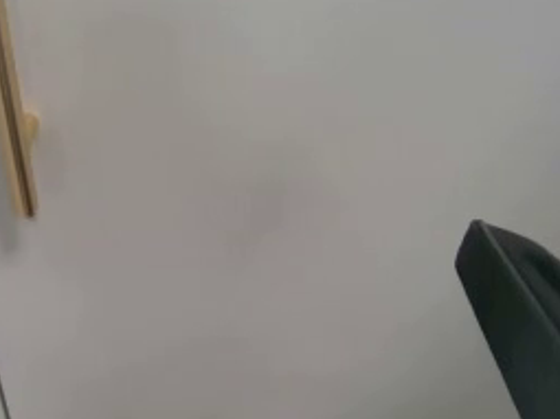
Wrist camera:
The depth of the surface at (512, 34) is 27.3 cm.
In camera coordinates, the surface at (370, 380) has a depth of 39.5 cm.
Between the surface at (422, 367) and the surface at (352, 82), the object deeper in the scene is the surface at (422, 367).
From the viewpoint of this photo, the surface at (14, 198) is 26.3 cm away.
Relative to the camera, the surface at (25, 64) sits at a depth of 25.4 cm.
